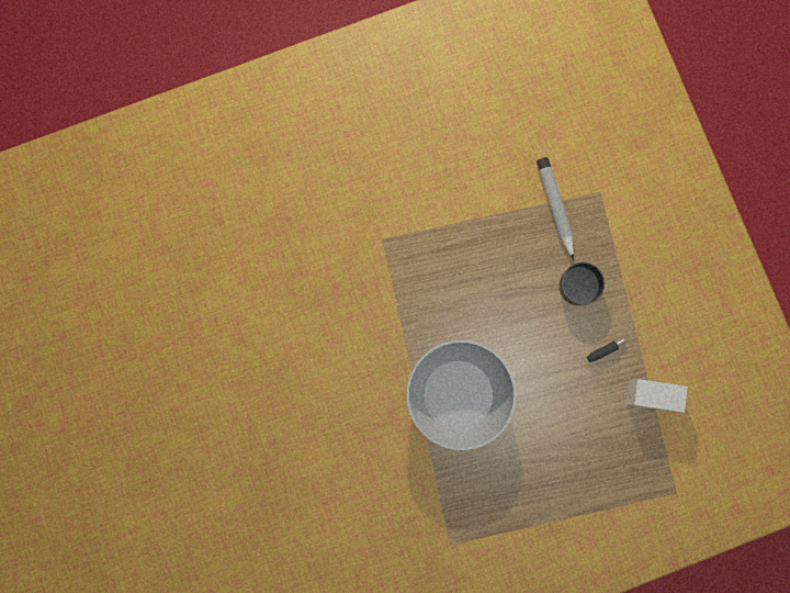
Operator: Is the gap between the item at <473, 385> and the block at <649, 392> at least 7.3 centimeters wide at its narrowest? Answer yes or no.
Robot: Yes
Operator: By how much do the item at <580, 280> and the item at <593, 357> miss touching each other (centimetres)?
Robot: 4.8 centimeters
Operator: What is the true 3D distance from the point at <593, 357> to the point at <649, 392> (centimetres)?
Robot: 7.0 centimeters
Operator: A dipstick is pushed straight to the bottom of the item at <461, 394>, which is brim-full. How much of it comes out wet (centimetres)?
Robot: 4.5 centimeters
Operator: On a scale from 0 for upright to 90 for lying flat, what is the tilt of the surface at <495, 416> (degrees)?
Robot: 28°
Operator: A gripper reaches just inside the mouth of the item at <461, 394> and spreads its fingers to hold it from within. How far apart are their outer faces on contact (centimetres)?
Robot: 11.1 centimeters
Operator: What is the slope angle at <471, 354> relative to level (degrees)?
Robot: 63°
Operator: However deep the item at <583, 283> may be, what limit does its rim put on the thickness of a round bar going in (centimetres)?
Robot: 4.4 centimeters
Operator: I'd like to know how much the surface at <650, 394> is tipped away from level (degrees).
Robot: 0°
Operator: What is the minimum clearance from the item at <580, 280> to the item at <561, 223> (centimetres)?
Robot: 0.7 centimeters
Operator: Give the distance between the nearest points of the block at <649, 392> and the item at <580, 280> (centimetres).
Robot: 9.4 centimeters
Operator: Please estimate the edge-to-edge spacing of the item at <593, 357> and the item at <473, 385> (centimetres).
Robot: 9.7 centimeters
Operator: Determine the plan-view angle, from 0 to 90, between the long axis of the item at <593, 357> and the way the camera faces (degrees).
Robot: 63°
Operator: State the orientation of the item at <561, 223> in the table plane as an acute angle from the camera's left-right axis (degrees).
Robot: 74°
